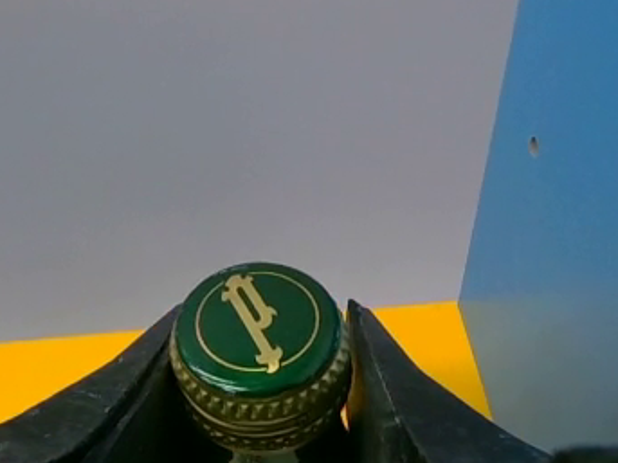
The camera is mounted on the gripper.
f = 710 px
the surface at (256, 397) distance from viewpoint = 103 millimeters.
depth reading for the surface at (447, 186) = 298 millimeters.
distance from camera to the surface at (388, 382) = 99 millimeters.
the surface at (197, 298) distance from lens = 114 millimeters.
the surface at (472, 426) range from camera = 84 millimeters.
